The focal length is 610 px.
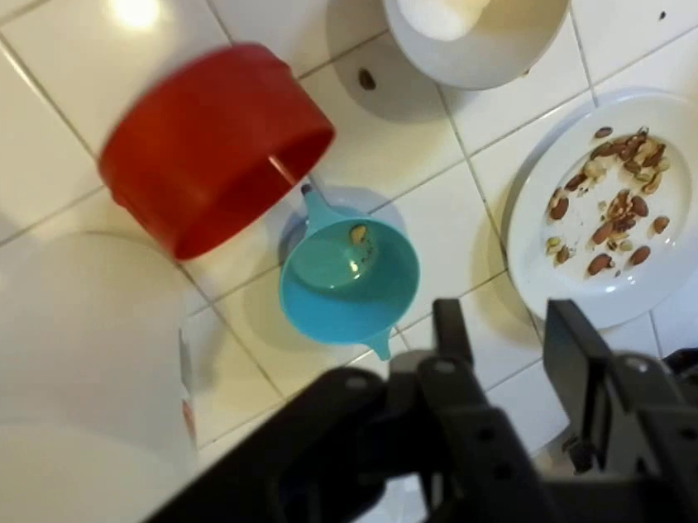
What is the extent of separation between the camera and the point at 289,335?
19.31 inches

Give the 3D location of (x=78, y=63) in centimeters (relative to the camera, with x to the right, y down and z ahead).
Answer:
(-15.9, -11.7, 37.7)

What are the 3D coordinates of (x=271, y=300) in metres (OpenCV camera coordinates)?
(-0.059, 0.030, 0.474)

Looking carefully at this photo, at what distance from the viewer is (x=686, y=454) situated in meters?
0.087

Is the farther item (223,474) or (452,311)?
(452,311)

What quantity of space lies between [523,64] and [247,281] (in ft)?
0.813

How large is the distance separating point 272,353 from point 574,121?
30.2 cm

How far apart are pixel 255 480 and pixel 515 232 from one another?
0.423 meters

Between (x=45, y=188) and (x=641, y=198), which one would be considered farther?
(x=641, y=198)

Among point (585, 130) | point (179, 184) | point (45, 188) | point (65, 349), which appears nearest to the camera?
point (65, 349)

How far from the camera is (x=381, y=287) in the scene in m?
0.456

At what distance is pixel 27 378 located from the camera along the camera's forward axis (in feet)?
0.815

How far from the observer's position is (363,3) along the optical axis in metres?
0.395

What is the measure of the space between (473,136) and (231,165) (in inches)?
8.16

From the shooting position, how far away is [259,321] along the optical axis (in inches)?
18.85

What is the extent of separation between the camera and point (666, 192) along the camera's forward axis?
20.03 inches

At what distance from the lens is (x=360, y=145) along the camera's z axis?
1.428 ft

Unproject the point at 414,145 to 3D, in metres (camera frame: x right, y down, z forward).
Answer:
(0.049, -0.086, 0.444)

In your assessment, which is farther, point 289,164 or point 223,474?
point 289,164

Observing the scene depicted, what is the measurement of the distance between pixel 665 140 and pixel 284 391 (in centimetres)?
37.9

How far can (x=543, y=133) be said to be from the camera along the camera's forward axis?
463 mm

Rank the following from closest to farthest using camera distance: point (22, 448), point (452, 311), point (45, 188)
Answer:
1. point (452, 311)
2. point (22, 448)
3. point (45, 188)

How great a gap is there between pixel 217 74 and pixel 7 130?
0.467 ft
